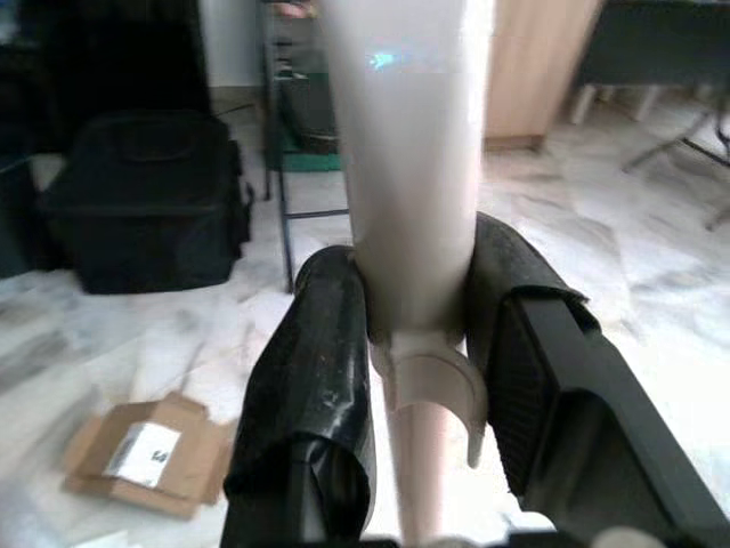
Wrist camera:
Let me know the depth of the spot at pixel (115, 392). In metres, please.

0.88 m

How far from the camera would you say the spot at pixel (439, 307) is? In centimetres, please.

8 cm

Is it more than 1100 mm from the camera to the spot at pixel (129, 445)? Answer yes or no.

no

